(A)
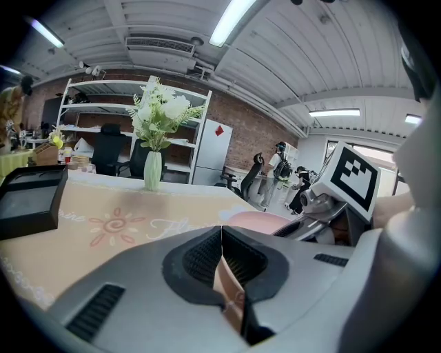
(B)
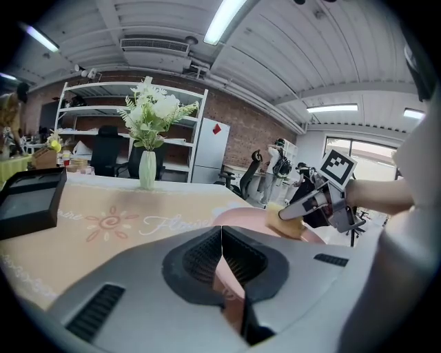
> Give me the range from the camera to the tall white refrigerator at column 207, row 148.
approx. 177 cm
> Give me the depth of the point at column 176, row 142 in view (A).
approx. 153 cm
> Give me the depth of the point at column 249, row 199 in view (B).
approx. 263 cm
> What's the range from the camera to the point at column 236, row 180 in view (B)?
approx. 223 cm
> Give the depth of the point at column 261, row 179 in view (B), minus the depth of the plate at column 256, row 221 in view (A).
238 cm
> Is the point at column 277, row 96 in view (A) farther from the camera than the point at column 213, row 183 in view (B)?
yes
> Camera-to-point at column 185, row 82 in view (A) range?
approx. 177 cm
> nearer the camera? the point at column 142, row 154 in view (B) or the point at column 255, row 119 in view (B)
the point at column 142, row 154 in view (B)
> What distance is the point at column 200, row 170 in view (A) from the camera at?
approx. 181 cm
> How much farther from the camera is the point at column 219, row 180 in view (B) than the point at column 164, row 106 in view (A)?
184 cm
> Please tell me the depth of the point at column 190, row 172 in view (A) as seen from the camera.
approx. 174 cm
